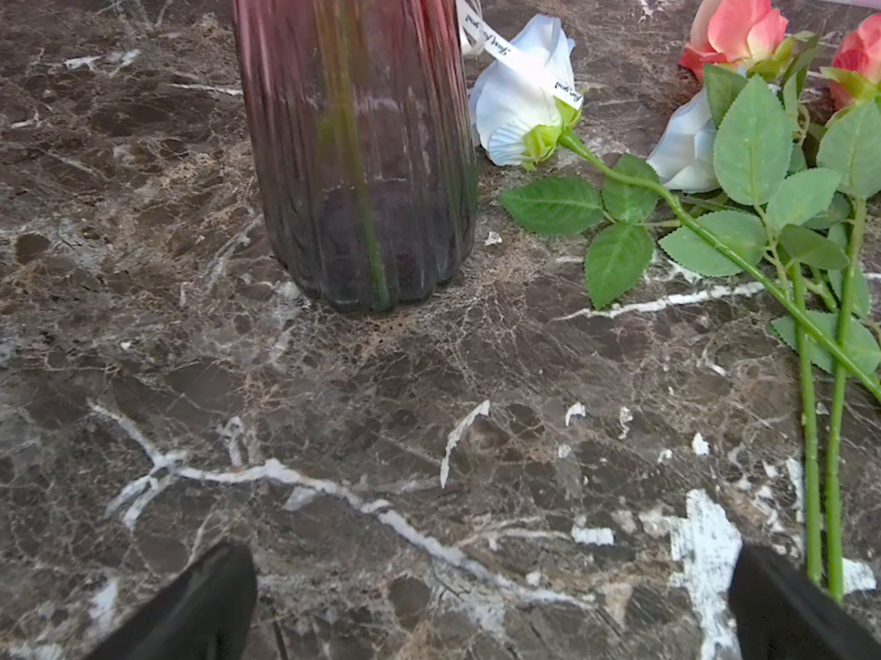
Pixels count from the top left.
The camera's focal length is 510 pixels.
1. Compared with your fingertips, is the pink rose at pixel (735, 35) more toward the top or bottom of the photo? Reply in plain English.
The pink rose at pixel (735, 35) is nearer the top of the photo than the fingertips.
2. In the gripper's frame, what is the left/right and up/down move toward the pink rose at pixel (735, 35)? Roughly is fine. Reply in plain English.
The sideways and vertical offset from the gripper's axis to the pink rose at pixel (735, 35) is 17 cm right and 7 cm up.
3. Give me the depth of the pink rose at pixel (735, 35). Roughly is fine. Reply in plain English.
The pink rose at pixel (735, 35) is at a depth of 34 cm.
